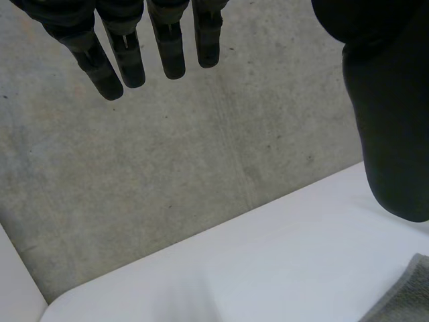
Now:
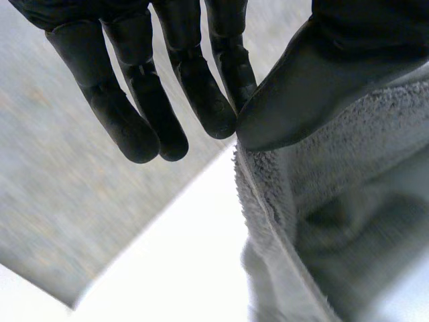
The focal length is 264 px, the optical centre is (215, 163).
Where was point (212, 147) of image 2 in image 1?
[241, 201]
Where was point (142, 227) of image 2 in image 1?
[145, 250]
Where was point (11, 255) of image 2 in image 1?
[18, 229]
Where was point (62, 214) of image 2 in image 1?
[80, 209]
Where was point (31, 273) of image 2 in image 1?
[28, 253]
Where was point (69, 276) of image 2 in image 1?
[59, 269]
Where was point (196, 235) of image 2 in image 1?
[199, 290]
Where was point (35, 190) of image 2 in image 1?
[67, 178]
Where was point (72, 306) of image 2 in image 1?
[48, 300]
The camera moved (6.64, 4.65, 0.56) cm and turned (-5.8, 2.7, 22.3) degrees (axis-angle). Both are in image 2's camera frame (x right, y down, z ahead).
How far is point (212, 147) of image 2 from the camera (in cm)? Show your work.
Match in image 1: (241, 201)
Lens distortion: small
With the camera's turn undone = (241, 201) rotated by (5.8, -2.7, -22.3) degrees = (236, 164)
Parallax in x = 236 - 212 = 24 px
Pixels from centre = 236 - 215 = 21 px
Depth = (focal length × move right - pixels from centre × move ahead) / parallax = (264 × 6.64 - 21 × 0.56) / 24 = (1752.96 - 11.76) / 24 = 1741.2 / 24 = 72.5 cm
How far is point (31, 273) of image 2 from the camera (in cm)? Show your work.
Match in image 1: (28, 253)
Lens distortion: small
With the camera's turn undone = (28, 253) rotated by (5.8, -2.7, -22.3) degrees = (61, 292)
Parallax in x = 61 - 31 = 30 px
Pixels from centre = 61 - 215 = -154 px
Depth = (focal length × move right - pixels from centre × move ahead) / parallax = (264 × 6.64 - (-154) × 0.56) / 30 = (1752.96 - (-86.24)) / 30 = 1839.2 / 30 = 61.3 cm
